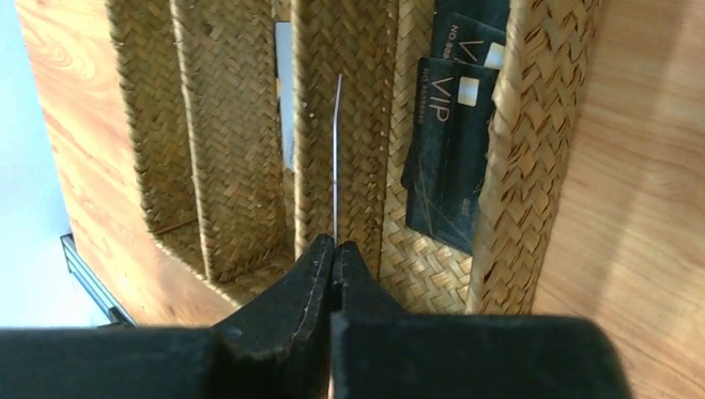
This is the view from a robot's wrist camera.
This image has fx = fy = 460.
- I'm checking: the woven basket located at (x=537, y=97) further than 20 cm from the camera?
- no
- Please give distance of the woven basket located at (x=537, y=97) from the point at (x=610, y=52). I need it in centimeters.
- 4.4 cm
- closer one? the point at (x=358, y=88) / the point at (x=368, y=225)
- the point at (x=358, y=88)
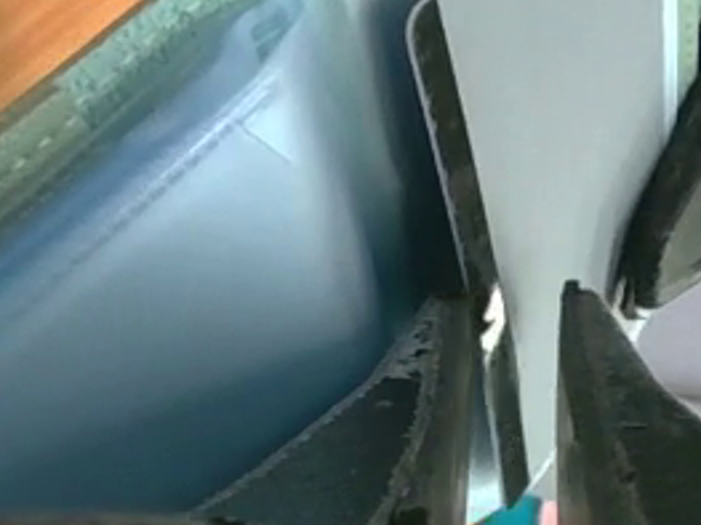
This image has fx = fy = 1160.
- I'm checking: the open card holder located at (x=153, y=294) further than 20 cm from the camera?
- no
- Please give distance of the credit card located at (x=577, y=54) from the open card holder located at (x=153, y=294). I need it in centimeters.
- 7.4 cm
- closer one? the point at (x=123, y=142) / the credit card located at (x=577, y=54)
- the point at (x=123, y=142)
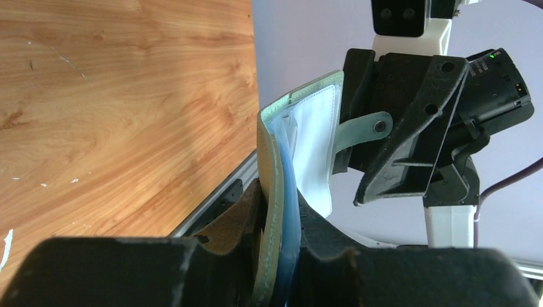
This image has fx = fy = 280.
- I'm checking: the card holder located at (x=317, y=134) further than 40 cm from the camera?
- no
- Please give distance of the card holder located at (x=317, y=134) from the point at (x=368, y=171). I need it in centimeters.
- 4.5 cm
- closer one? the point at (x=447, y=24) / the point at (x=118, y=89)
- the point at (x=447, y=24)
